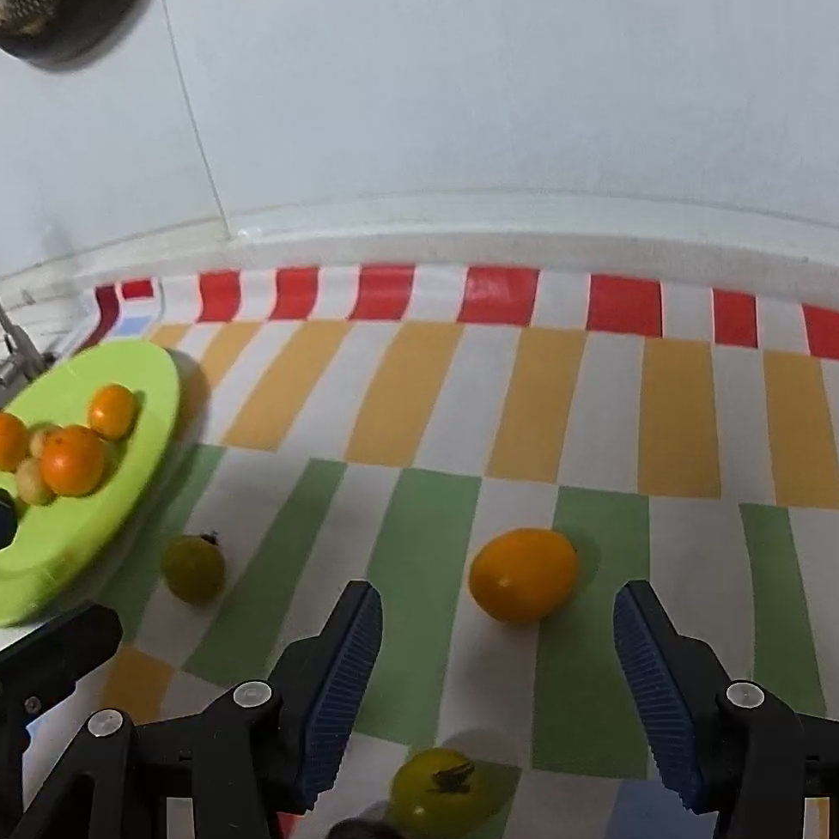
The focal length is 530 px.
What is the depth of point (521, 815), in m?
0.14
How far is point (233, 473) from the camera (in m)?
0.24
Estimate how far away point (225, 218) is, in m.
0.32
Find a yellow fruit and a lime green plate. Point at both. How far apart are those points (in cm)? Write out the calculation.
Yellow fruit: pixel (525, 574), depth ≈ 16.9 cm
Lime green plate: pixel (62, 550), depth ≈ 20.0 cm
Difference across the image ≈ 23.3 cm
Depth difference = 20.0 - 16.9 = 3.1 cm
Total distance = √(difference across the image² + depth difference²) = √(23.3² + 3.1²) = 23.5 cm
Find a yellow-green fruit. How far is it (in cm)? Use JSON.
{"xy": [191, 562], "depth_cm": 18.1}
